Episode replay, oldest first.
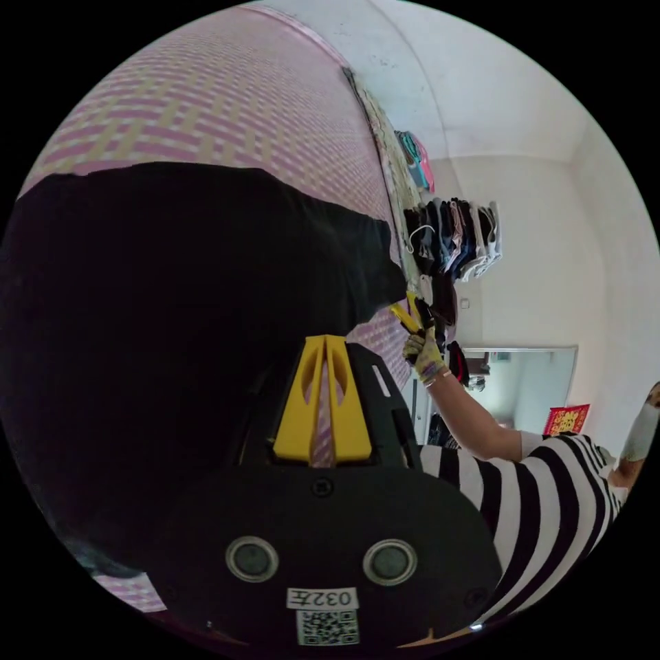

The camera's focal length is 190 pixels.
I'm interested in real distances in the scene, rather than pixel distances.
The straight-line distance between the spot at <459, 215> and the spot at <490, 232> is 181 mm.
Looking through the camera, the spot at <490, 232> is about 691 mm away.
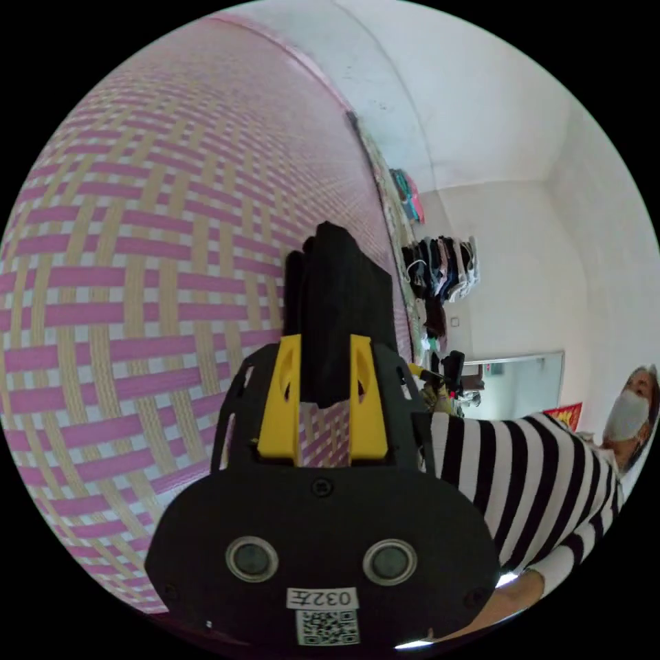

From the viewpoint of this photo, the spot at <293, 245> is 313 mm away.
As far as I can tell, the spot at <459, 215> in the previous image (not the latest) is 745 mm from the camera.
